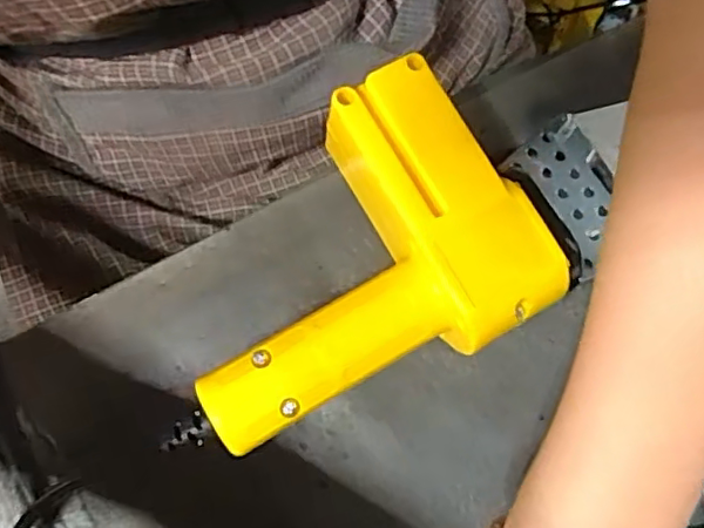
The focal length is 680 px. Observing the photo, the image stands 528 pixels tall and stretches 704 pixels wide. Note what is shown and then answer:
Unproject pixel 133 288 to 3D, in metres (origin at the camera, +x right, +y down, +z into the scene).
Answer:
(-0.099, 0.011, 0.312)

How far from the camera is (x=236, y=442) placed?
24.9 cm

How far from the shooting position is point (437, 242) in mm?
255

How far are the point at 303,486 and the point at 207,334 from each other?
0.259 feet

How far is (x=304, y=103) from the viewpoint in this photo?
0.372 m

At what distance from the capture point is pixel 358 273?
1.012 feet

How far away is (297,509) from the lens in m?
0.293

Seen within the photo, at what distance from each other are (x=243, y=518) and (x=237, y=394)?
3.08 inches

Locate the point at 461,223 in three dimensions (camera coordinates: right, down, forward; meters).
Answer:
(0.042, -0.016, 0.257)

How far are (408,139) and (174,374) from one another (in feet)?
0.477

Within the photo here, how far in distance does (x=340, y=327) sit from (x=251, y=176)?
0.223 metres

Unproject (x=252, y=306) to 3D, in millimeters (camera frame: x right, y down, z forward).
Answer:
(-44, 19, 306)

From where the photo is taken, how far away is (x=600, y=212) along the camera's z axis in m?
0.285

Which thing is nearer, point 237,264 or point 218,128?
point 237,264

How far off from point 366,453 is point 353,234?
9.8 cm

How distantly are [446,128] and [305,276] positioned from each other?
3.71 inches

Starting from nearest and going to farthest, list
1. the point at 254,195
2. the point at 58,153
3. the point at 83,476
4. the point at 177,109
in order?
1. the point at 83,476
2. the point at 177,109
3. the point at 58,153
4. the point at 254,195

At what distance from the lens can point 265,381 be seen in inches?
9.76

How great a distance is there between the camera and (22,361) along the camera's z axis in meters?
0.306

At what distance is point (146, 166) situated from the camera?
1.339 ft

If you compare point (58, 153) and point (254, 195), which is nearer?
point (58, 153)

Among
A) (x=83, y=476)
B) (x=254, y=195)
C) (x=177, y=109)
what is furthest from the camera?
(x=254, y=195)
